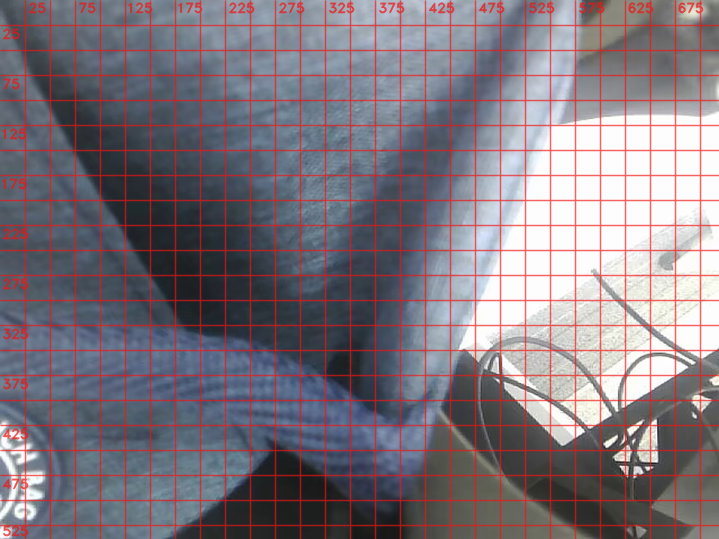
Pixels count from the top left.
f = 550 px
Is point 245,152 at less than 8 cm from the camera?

no

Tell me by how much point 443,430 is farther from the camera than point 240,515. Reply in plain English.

Roughly 2.4 cm.

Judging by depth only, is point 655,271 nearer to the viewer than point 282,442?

no

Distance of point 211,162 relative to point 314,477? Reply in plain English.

About 5.8 cm apart.

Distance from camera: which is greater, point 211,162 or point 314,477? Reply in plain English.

Point 211,162 is the farther one.

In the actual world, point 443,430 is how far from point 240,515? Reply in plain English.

Around 3.6 cm.

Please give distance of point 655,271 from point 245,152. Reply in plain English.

I get 170.6 cm.

